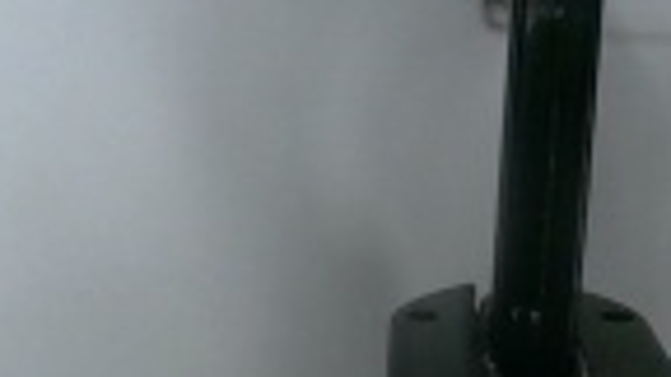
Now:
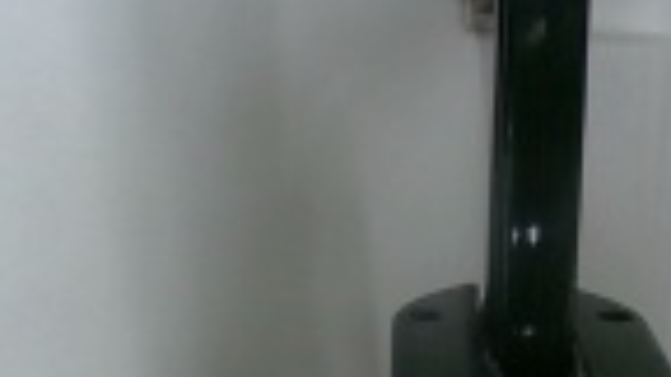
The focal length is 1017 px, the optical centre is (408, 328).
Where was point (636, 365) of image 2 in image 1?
on the gripper
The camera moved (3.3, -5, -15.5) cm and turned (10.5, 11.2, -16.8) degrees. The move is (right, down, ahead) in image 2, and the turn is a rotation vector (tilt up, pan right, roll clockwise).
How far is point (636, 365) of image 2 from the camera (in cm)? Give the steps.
Match in image 1: it moves with the camera, so can't triangulate
Estimated depth ≈ 9.3 cm
